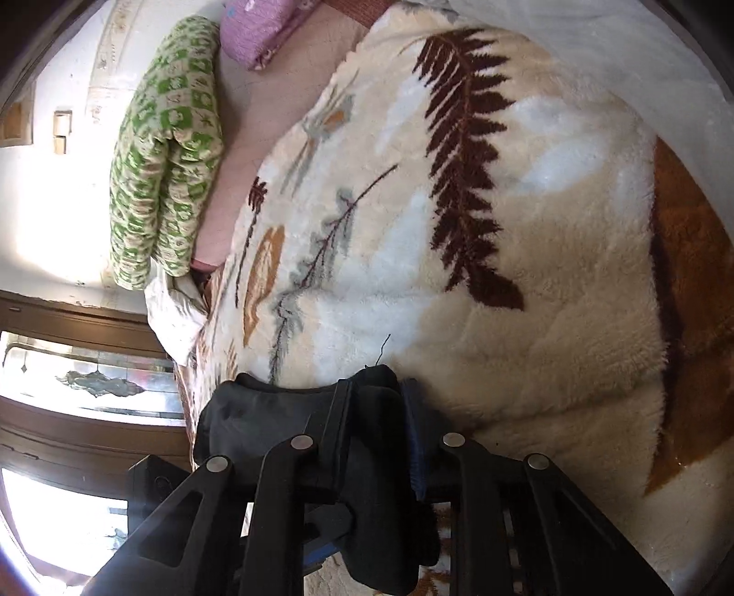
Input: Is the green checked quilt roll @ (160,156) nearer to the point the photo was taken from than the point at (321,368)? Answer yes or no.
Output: no
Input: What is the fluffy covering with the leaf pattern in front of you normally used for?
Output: Keeping warm in bed
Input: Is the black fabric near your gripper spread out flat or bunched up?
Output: The black fabric is bunched up.
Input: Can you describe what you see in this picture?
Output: Your gripper is at a piece of black fabric on a fluffy cream blanket with a leaf pattern, with a green and white patterned bundle and a purple one further back near a wall.
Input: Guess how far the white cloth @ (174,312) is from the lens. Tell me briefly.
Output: Around 24.5 inches.
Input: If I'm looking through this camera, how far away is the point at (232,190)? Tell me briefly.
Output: It's about 17.0 inches away.
